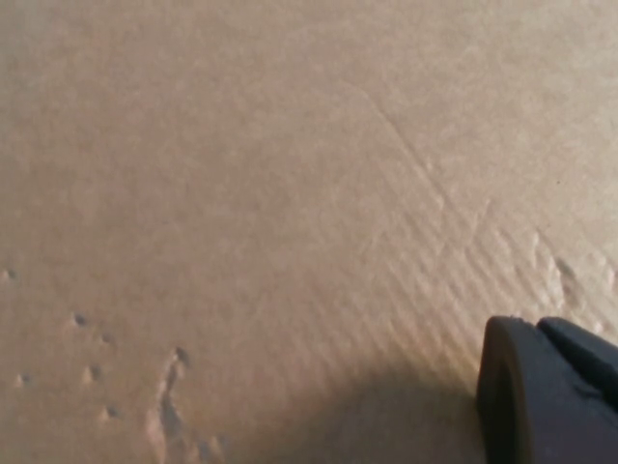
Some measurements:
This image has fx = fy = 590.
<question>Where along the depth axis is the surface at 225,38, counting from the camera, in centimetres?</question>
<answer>15.4</answer>
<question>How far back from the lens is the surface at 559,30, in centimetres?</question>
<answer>17.2</answer>
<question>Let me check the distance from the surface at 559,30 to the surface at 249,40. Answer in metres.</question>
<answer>0.090</answer>
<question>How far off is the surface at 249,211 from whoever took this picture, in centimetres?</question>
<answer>13.1</answer>
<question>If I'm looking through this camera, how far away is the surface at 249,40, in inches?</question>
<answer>6.1</answer>
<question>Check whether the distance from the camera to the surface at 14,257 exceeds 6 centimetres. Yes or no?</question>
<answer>yes</answer>
